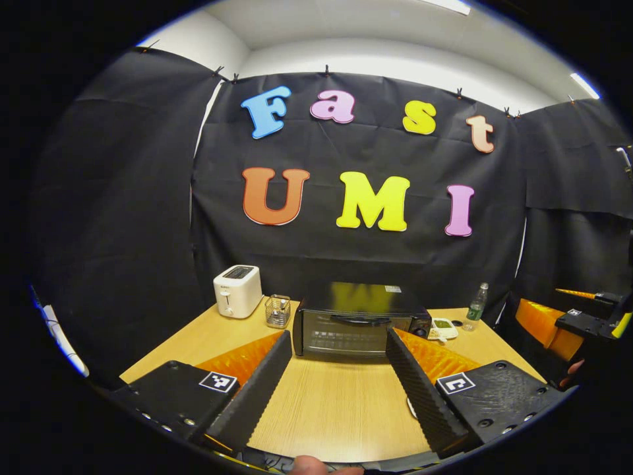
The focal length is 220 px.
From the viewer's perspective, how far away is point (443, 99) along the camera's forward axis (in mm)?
753

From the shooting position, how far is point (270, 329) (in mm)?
589

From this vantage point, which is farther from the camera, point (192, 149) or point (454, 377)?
point (192, 149)

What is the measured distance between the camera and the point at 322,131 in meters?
0.871

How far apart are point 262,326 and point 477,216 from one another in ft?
3.435

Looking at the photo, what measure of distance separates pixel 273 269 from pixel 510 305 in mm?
1247

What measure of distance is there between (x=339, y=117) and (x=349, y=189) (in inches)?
16.05

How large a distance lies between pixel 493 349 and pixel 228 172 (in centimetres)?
129.8

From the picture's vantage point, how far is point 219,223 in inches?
35.01

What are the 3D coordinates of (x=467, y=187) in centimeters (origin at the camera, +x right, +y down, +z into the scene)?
(70.4, -28.3, 78.3)

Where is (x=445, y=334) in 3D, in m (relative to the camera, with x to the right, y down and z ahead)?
(0.390, 0.345, 0.499)

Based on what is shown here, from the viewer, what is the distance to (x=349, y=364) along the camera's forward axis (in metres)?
0.437

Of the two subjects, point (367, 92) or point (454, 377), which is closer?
point (454, 377)

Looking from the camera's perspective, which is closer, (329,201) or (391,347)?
(391,347)

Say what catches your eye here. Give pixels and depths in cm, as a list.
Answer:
- closed electric oven (360, 325): 40.6 cm

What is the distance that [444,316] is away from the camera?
64.5cm

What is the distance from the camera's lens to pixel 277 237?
2.979 feet

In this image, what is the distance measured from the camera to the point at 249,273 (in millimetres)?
714
